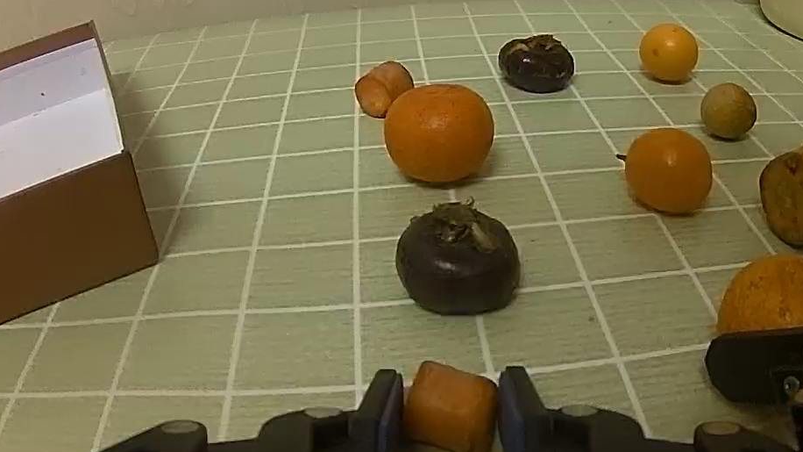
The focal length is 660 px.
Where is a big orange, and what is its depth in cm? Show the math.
Pixel: (437, 135)
Edge pixels: (384, 134), (493, 134)
Apparent size = 493 - 384 = 109 px
Physical size ≈ 4.2 cm
Distance from the camera = focal length × physical size / apparent size = 660 × 4.2 / 109 = 25.4 cm
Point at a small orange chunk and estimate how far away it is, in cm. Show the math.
Pixel: (451, 408)
Edge pixels: (440, 447), (464, 372)
Apparent size = √((464 - 440)² + (447 - 372)²) = 79 px
Physical size ≈ 1.9 cm
Distance from the camera = focal length × physical size / apparent size = 660 × 1.9 / 79 = 15.9 cm
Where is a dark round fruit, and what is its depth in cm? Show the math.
Pixel: (457, 257)
Edge pixels: (395, 260), (518, 255)
Apparent size = √((518 - 395)² + (260 - 255)²) = 123 px
Physical size ≈ 3.8 cm
Distance from the camera = focal length × physical size / apparent size = 660 × 3.8 / 123 = 20.4 cm
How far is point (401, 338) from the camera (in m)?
0.195
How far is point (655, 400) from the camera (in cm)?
17.3
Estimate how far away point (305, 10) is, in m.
0.480
